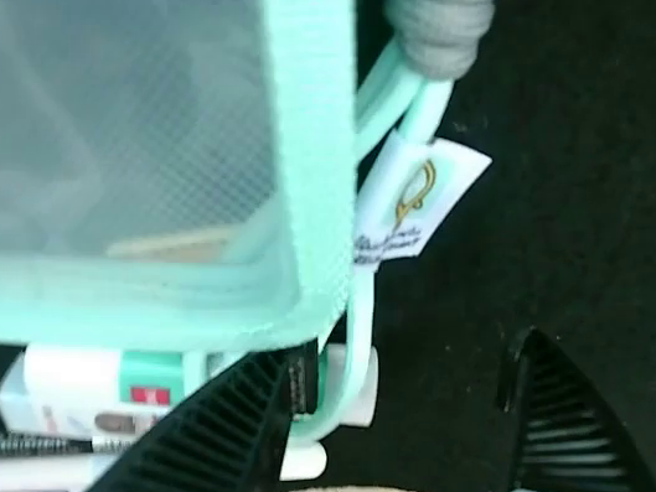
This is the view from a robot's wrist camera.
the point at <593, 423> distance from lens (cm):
9
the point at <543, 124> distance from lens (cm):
13
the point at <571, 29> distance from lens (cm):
12
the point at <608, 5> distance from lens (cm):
12
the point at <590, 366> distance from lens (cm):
17
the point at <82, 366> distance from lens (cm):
16
